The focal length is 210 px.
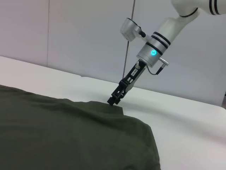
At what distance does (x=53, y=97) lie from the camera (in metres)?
0.66

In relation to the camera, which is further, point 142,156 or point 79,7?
point 79,7

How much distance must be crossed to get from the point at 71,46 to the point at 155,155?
63.1 centimetres

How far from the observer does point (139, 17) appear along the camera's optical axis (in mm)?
793

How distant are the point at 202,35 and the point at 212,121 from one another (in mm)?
294

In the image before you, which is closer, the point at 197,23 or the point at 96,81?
the point at 197,23

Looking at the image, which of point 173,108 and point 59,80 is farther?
point 59,80

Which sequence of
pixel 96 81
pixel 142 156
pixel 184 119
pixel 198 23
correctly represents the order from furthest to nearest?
pixel 96 81 > pixel 198 23 > pixel 184 119 > pixel 142 156

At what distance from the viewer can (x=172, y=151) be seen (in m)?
0.46

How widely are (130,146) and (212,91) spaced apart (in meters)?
0.49

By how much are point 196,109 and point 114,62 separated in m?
0.35

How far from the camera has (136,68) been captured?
57.9cm

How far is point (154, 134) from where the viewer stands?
0.52 meters

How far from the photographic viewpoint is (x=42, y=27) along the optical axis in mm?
938

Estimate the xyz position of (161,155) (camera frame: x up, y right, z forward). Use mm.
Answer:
(-141, 103, 440)

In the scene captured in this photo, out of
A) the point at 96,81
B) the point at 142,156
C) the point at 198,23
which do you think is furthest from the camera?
the point at 96,81

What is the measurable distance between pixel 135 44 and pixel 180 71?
0.20m

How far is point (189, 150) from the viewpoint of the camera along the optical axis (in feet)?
1.54

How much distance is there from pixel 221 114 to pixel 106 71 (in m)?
0.45

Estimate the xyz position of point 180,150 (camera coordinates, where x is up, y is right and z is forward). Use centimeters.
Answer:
(-13.8, 15.0, 46.8)

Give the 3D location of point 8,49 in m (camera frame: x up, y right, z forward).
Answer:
(0.174, -0.489, 1.035)

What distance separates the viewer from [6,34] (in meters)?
1.01

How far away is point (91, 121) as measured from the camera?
1.740 feet
